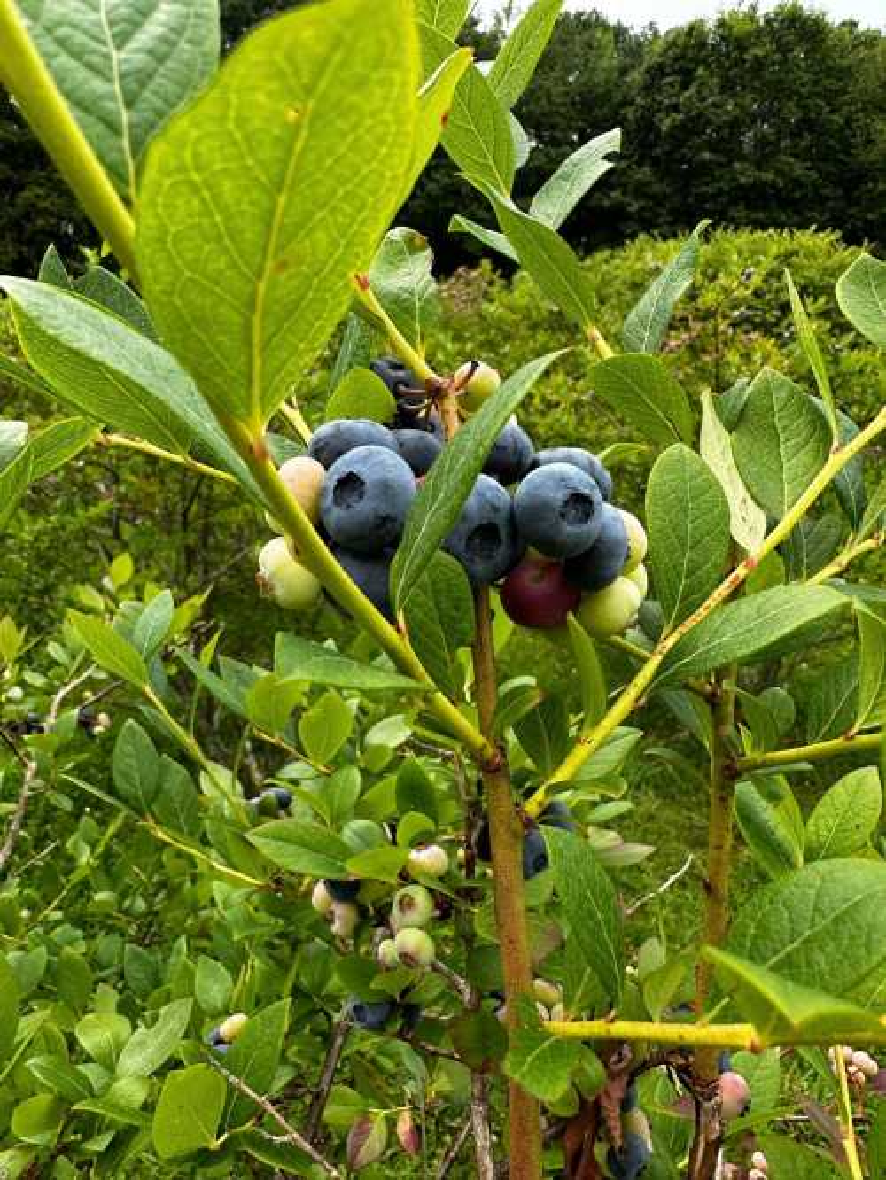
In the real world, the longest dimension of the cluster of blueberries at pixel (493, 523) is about 6 cm.
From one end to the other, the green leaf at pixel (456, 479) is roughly 4 cm.
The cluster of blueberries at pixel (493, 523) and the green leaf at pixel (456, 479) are 4 cm apart.
